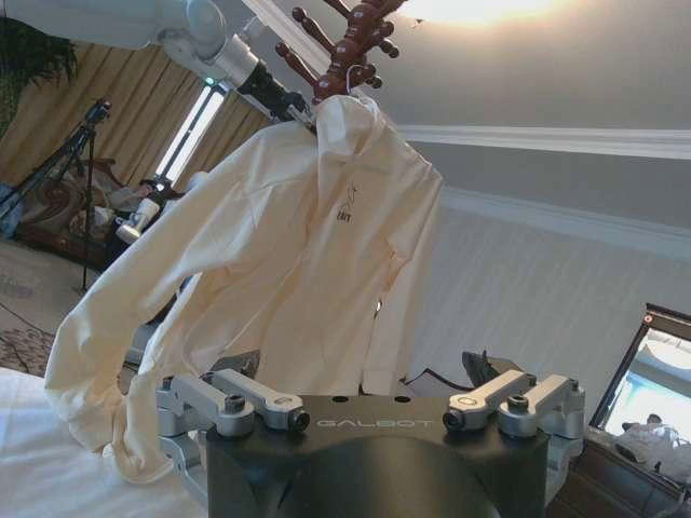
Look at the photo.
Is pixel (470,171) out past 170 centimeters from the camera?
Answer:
Yep.
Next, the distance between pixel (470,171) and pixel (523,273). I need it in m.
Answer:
About 1.07 meters.
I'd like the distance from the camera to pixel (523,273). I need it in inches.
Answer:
About 150 inches.
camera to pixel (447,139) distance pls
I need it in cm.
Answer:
About 368 centimeters.
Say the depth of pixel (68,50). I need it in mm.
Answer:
About 3618 millimeters.
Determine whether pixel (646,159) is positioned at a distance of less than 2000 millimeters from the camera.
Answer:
Nope.
